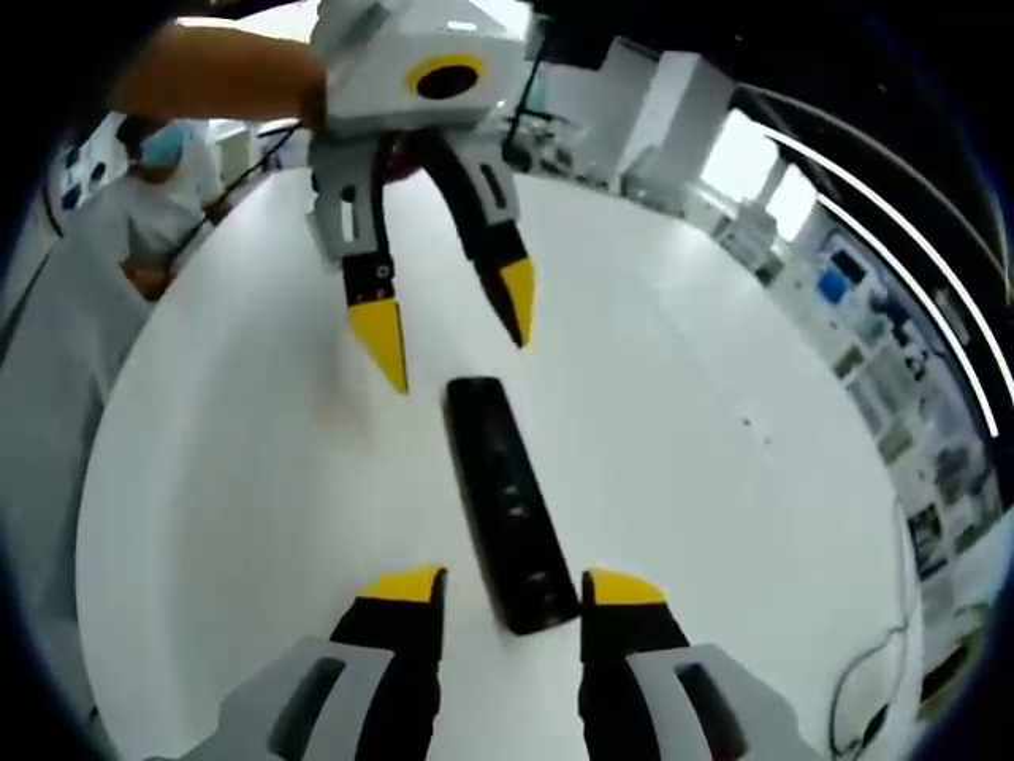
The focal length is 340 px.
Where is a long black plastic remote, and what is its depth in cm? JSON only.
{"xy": [523, 562], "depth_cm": 15.7}
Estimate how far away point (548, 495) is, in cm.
19.9
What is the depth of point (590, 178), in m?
2.032
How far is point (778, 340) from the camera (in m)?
0.481
